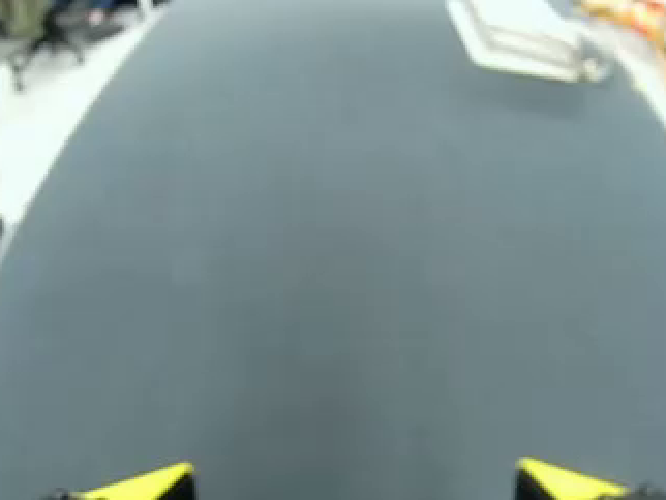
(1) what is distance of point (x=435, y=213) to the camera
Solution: 31.4 cm
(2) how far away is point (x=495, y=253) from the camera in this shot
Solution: 29.6 cm
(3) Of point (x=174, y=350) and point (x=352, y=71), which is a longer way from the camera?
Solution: point (x=352, y=71)
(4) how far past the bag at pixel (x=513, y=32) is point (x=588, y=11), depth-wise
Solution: 203.5 cm
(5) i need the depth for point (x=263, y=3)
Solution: 54.3 cm
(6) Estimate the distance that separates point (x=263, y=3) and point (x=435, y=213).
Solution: 43.0 cm
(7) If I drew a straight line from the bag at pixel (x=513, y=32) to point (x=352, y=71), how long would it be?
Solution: 19.2 cm
